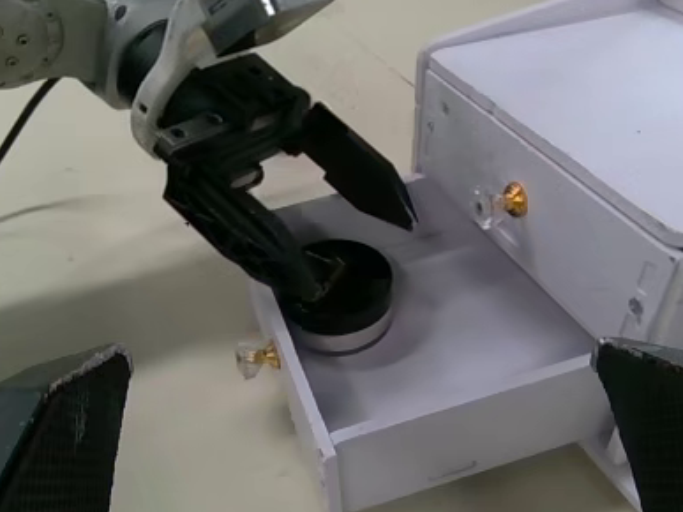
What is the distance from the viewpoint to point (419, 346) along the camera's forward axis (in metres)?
0.331

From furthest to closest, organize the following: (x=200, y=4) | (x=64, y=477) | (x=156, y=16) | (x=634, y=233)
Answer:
(x=156, y=16)
(x=200, y=4)
(x=634, y=233)
(x=64, y=477)

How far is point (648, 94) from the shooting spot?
0.290m

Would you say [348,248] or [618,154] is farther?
[348,248]

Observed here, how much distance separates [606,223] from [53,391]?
0.207 metres

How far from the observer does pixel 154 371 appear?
339mm

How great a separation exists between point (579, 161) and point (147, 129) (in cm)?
17.5

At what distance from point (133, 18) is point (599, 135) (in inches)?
7.90

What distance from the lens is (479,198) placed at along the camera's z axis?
30.4cm

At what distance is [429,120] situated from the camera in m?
0.335

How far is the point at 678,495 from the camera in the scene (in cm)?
8.3

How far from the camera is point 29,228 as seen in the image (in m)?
0.439

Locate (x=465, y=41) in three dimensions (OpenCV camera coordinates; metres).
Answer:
(0.057, -0.099, 0.333)

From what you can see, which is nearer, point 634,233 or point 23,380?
point 23,380

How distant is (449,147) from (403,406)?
0.391 feet

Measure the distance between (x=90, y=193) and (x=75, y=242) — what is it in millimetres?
54

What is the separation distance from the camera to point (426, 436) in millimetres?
246

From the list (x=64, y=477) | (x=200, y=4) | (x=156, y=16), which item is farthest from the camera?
(x=156, y=16)

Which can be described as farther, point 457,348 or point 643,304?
point 457,348

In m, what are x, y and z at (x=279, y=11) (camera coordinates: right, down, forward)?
(-0.022, -0.086, 0.251)

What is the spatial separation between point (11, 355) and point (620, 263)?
0.293 m

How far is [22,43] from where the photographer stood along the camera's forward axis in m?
0.300

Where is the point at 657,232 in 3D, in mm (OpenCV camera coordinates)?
(98, -7, 222)
